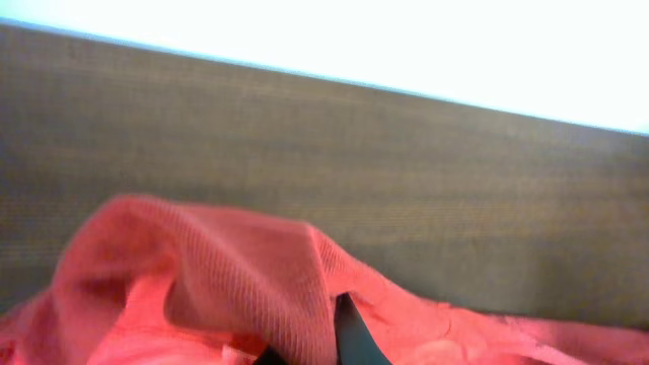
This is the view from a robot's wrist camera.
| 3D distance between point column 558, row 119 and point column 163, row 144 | 18.0 inches |
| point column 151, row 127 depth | 8.3 inches |
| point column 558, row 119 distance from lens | 16.5 inches |
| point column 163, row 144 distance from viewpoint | 8.3 inches |
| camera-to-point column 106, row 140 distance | 7.8 inches |
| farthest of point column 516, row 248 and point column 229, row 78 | point column 516, row 248 |
